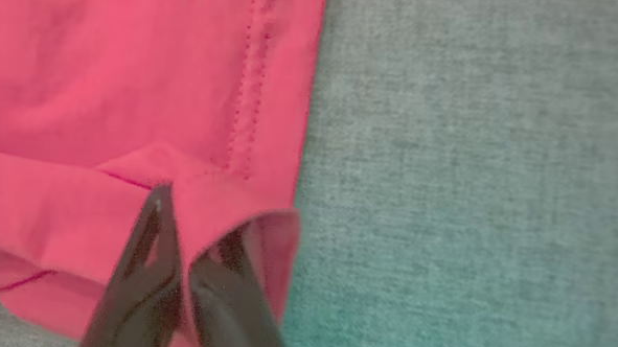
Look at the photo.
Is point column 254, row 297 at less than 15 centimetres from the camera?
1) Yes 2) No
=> 1)
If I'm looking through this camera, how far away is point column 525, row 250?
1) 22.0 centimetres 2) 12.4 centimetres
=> 2)
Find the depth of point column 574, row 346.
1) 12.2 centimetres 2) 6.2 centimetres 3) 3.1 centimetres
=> 1)
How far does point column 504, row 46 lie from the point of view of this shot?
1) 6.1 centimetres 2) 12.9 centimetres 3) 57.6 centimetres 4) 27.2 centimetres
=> 2)
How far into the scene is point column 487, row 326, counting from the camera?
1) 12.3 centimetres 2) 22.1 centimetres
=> 1)
